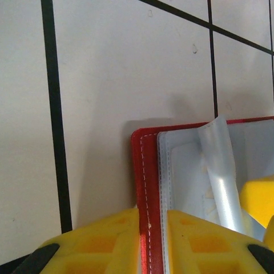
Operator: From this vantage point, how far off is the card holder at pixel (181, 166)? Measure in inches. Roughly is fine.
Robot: 4 inches.
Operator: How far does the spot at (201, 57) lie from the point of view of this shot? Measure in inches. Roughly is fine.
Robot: 5 inches.
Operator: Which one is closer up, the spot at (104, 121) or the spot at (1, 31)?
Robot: The spot at (1, 31).
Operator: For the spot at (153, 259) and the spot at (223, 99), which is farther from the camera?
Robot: The spot at (223, 99).
